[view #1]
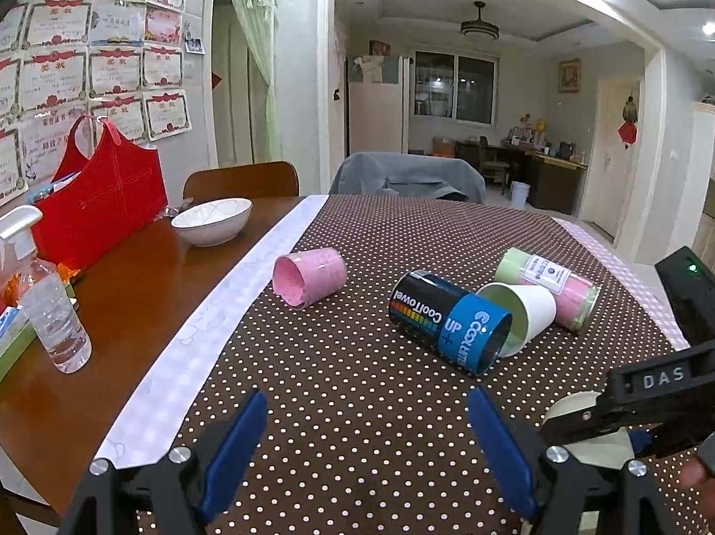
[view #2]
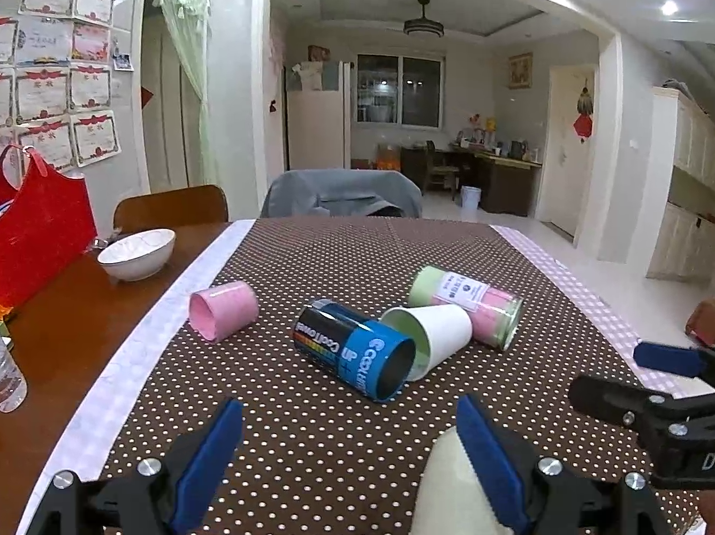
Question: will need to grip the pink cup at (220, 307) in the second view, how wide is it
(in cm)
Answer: 6.0 centimetres

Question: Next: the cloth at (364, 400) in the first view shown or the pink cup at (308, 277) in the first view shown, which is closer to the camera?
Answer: the cloth

